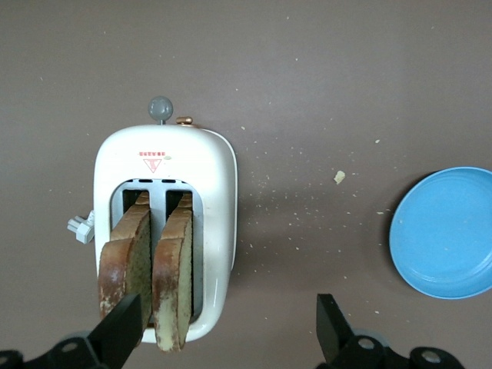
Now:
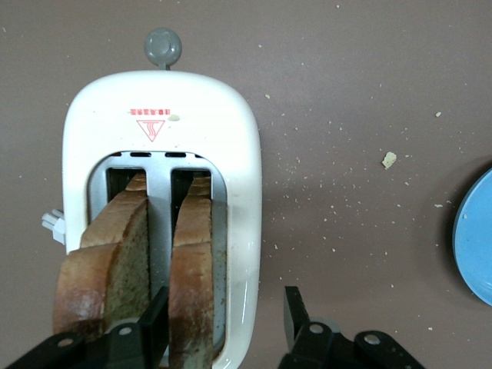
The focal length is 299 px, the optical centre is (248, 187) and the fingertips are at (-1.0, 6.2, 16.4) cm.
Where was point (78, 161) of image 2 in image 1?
[104, 185]
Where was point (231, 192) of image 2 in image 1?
[205, 206]
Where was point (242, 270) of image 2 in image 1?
[213, 259]
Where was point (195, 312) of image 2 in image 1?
[166, 276]
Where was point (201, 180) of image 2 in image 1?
[187, 196]
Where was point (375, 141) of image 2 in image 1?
[328, 162]
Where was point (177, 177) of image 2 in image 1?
[172, 194]
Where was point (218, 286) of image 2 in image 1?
[197, 269]
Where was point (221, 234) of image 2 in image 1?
[199, 233]
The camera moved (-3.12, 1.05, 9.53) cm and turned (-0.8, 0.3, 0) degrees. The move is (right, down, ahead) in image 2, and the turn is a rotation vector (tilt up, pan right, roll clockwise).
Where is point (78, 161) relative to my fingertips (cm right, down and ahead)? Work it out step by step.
Same point in image 1: (104, 185)
Lens distortion: small
Without the rotation = (104, 185) rotated by (0.8, -0.3, 0) degrees = (102, 181)
Parallax in x = 102 − 78 = 24 px
Pixels from centre = 102 − 248 = -146 px
Depth = (focal length × move right − pixels from centre × move ahead) ÷ parallax = (299 × (-3.12) − (-146) × 9.53) ÷ 24 = (-932.88 − (-1391.38)) ÷ 24 = 458.5 ÷ 24 = 19.1 cm
Right of the camera = (x − centre x) × depth ÷ focal length = (78 − 248) × 19.1 ÷ 299 = -10.9 cm
Down from the camera = (y − centre y) × depth ÷ focal length = (161 − 187) × 19.1 ÷ 299 = -1.7 cm
From the fingertips = (right, down, depth) − fingertips = (-10.9, -1.7, 19.1) − (-1.0, 6.2, 16.4) = (-9.9, -7.9, 2.7) cm
Between the fingers? no
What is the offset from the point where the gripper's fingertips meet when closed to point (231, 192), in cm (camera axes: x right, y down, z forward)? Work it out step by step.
Same point in image 1: (205, 206)
Lens distortion: small
Without the rotation = (205, 206) rotated by (0.8, -0.3, 0) degrees = (203, 202)
Parallax in x = 203 − 231 = -28 px
Pixels from centre = 203 − 248 = -45 px
Depth = (focal length × move right − pixels from centre × move ahead) ÷ parallax = (299 × (-3.12) − (-45) × 9.53) ÷ (-28) = (-932.88 − (-428.85)) ÷ (-28) = -504.03 ÷ (-28) = 18.0 cm
Right of the camera = (x − centre x) × depth ÷ focal length = (231 − 248) × 18.0 ÷ 299 = -1.0 cm
Down from the camera = (y − centre y) × depth ÷ focal length = (192 − 187) × 18.0 ÷ 299 = 0.3 cm
From the fingertips = (right, down, depth) − fingertips = (-1.0, 0.3, 18.0) − (-1.0, 6.2, 16.4) = (0.0, -5.9, 1.6) cm
Between the fingers? no
